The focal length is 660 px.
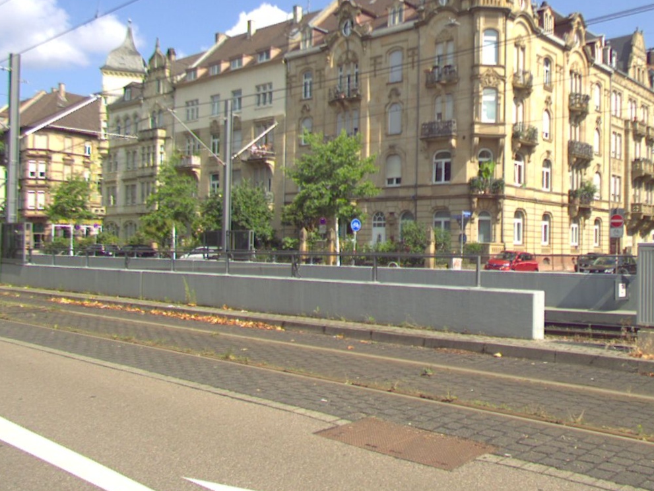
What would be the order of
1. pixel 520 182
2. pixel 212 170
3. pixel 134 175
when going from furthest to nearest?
pixel 134 175 > pixel 212 170 > pixel 520 182

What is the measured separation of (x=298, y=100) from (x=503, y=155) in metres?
18.7

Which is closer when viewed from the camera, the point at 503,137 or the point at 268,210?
the point at 503,137

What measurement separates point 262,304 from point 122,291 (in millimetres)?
5089

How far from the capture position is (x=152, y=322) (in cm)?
1221

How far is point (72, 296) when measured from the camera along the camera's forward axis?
1677cm

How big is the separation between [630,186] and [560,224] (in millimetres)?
13631

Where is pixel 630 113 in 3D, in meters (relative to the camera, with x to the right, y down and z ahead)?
(27.56, -11.58, 56.94)

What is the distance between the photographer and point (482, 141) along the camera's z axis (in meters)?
40.7

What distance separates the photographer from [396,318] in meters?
10.2

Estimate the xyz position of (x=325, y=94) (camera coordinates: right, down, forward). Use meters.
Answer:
(-0.05, -11.12, 49.91)

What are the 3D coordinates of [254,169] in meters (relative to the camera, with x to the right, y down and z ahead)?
(-5.99, -6.25, 56.24)

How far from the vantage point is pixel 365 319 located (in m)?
10.7

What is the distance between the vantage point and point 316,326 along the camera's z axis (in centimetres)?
1070

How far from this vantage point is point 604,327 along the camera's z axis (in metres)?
14.1

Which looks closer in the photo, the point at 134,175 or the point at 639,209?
the point at 639,209

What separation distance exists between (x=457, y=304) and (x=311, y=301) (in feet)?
10.0

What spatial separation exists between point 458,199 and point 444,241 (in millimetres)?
5250

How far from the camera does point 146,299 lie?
607 inches

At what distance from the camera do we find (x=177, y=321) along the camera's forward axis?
12.4 metres

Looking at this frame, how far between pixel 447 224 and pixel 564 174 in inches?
441

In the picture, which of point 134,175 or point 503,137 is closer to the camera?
point 503,137

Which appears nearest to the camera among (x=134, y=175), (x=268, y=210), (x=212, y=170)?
(x=268, y=210)
